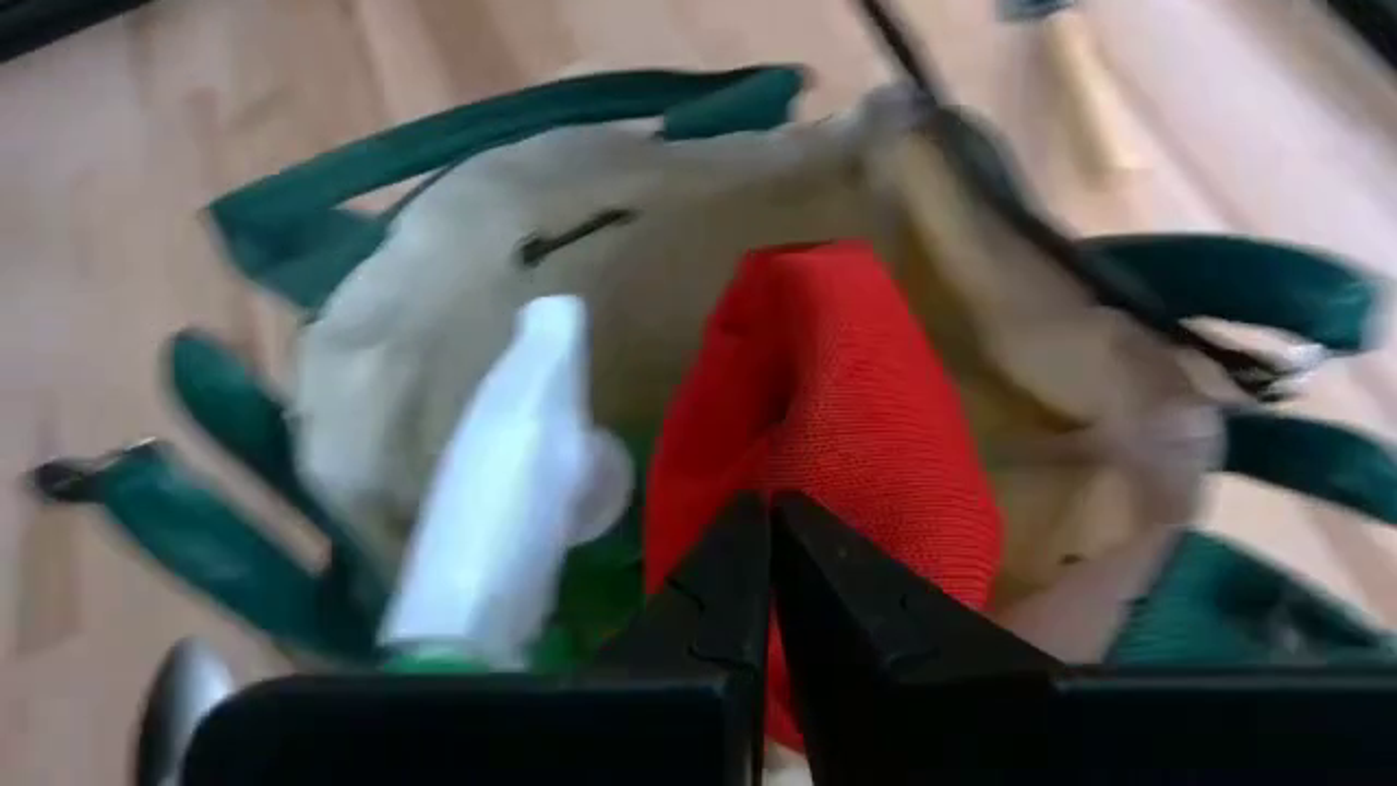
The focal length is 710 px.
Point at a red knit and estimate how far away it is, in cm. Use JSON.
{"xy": [817, 405], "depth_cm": 11.9}
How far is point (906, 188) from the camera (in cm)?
15.0
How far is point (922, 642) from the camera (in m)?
0.061
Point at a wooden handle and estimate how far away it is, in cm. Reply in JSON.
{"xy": [1099, 110], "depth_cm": 28.1}
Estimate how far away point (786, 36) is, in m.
0.340
